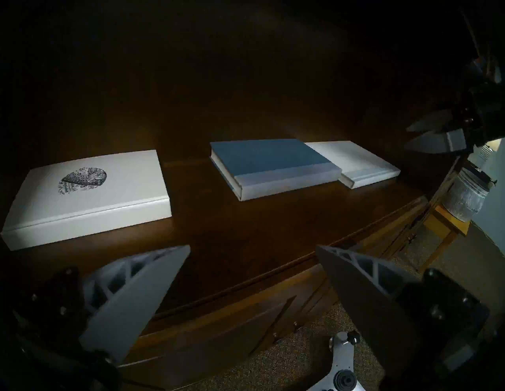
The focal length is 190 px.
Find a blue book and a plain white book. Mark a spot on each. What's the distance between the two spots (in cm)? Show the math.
Blue book: at (270, 164), depth ≈ 36.4 cm
Plain white book: at (353, 160), depth ≈ 48.0 cm
Offset across the image ≈ 22.8 cm
Depth offset = 48.0 − 36.4 = 11.6 cm
Straight-line distance = √(offset across the image² + depth offset²) = √(22.8² + 11.6²) = 25.6 cm
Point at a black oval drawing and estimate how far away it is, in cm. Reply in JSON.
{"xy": [86, 178], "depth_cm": 25.0}
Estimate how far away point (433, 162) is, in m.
0.438
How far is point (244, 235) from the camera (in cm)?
25.8
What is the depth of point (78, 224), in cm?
19.8
